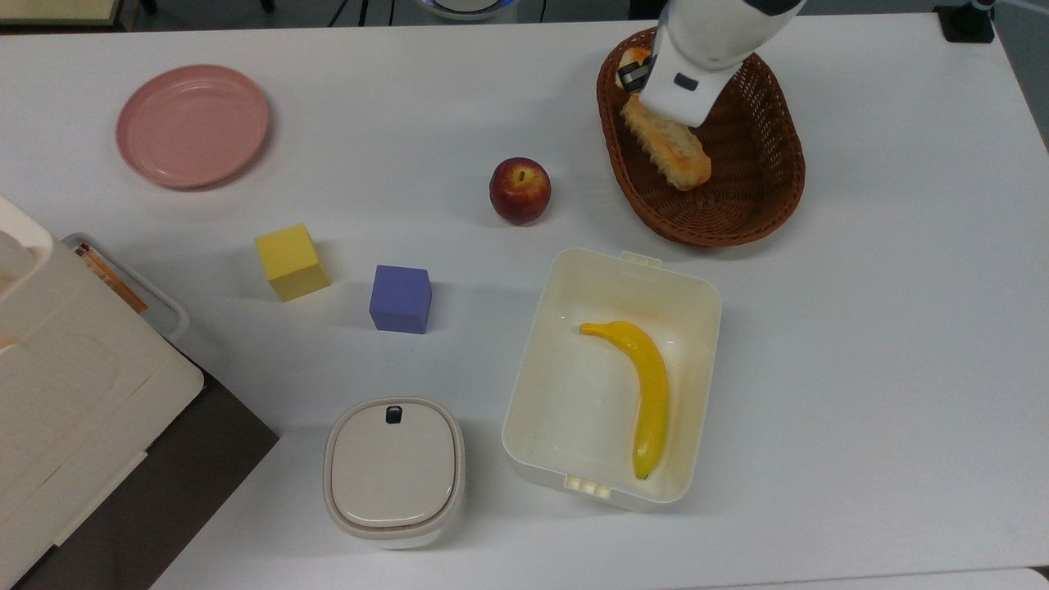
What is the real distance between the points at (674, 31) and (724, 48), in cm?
6.3
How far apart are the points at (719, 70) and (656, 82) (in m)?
0.056
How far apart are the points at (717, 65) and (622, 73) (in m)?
0.154
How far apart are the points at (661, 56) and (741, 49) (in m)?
0.084
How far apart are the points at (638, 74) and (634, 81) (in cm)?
1.0
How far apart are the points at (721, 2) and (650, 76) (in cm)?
13.1
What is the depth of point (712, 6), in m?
0.545
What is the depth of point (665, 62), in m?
0.653
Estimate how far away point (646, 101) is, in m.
0.668
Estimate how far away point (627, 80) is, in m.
0.775
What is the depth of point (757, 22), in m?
0.535
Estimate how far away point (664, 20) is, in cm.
65.4
